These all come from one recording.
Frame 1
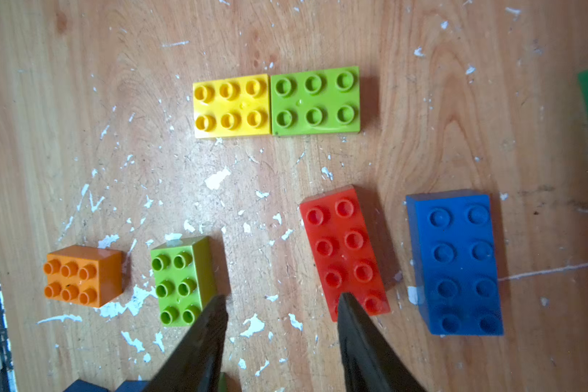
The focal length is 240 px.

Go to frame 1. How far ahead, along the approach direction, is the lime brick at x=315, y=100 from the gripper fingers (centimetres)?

It's 7.2 cm.

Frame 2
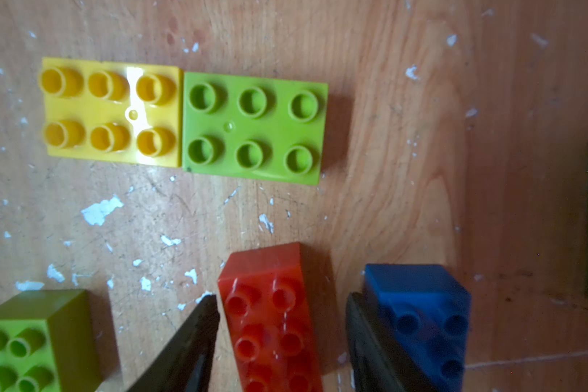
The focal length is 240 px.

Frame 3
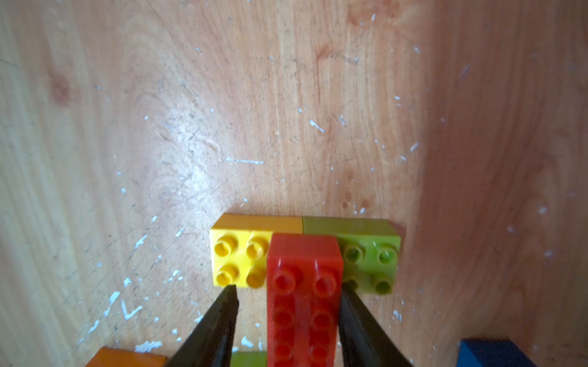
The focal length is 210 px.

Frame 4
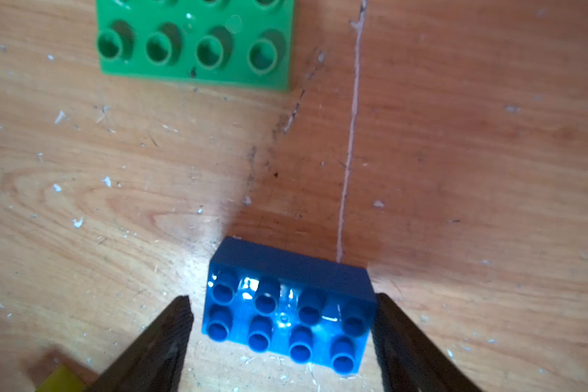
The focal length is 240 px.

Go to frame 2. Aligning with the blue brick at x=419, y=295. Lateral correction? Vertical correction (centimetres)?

Move 4.8 cm right and 1.2 cm up.

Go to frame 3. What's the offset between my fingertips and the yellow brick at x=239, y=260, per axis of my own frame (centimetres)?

About 2.6 cm left, 0.4 cm up and 1.6 cm forward.

